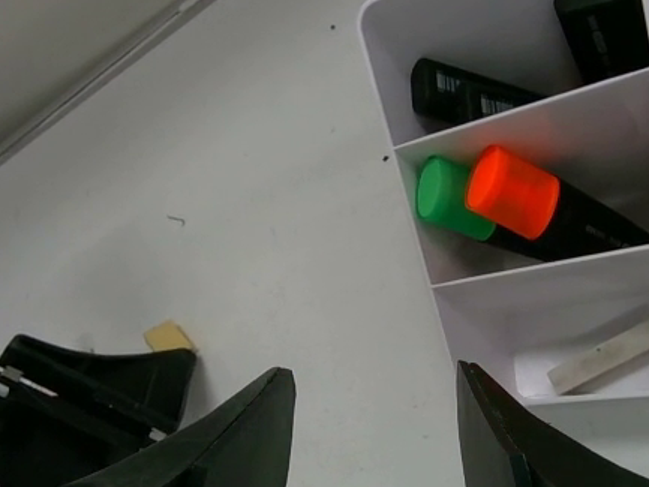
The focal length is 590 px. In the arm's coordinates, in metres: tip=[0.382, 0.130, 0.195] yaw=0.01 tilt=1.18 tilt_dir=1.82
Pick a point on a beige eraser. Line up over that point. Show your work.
Beige eraser: pixel (168, 334)
Going straight down, the gripper lands at: (559, 407)
Error right in the picture ≈ -0.278 m
Error up in the picture ≈ 0.063 m
Picture right, in the arm's axes = (cos(yaw), sin(yaw)) = (cos(0.01), sin(0.01)) = (1.000, 0.010)
Picture up, in the arm's axes = (-sin(yaw), cos(yaw)) = (-0.010, 1.000)
Move = error right · picture right + error up · picture up = -0.278 · (1.000, 0.010) + 0.063 · (-0.010, 1.000) = (-0.279, 0.060) m
New position = tip + move = (0.382, 0.130) + (-0.279, 0.060) = (0.103, 0.190) m
Length of the move = √((-0.279)² + 0.060²) = 0.285 m
Lined up before moving (within 0.02 m)? 0.285 ≥ 0.02, so no
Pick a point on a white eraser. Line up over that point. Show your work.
White eraser: pixel (648, 334)
Going straight down, the gripper lands at: (559, 407)
Error right in the picture ≈ 0.046 m
Error up in the picture ≈ 0.028 m
Picture right, in the arm's axes = (cos(yaw), sin(yaw)) = (cos(0.01), sin(0.01)) = (1.000, 0.010)
Picture up, in the arm's axes = (-sin(yaw), cos(yaw)) = (-0.010, 1.000)
Move = error right · picture right + error up · picture up = 0.046 · (1.000, 0.010) + 0.028 · (-0.010, 1.000) = (0.046, 0.028) m
New position = tip + move = (0.382, 0.130) + (0.046, 0.028) = (0.428, 0.158) m
Length of the move = √(0.046² + 0.028²) = 0.054 m
Lined up before moving (within 0.02 m)? 0.054 ≥ 0.02, so no
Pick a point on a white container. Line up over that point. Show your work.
White container: pixel (517, 315)
Going straight down, the gripper lands at: (559, 407)
Error right in the picture ≈ -0.015 m
Error up in the picture ≈ 0.045 m
Picture right, in the arm's axes = (cos(yaw), sin(yaw)) = (cos(0.01), sin(0.01)) = (1.000, 0.010)
Picture up, in the arm's axes = (-sin(yaw), cos(yaw)) = (-0.010, 1.000)
Move = error right · picture right + error up · picture up = -0.015 · (1.000, 0.010) + 0.045 · (-0.010, 1.000) = (-0.015, 0.045) m
New position = tip + move = (0.382, 0.130) + (-0.015, 0.045) = (0.367, 0.175) m
Length of the move = √((-0.015)² + 0.045²) = 0.047 m
Lined up before moving (within 0.02 m)? 0.047 ≥ 0.02, so no
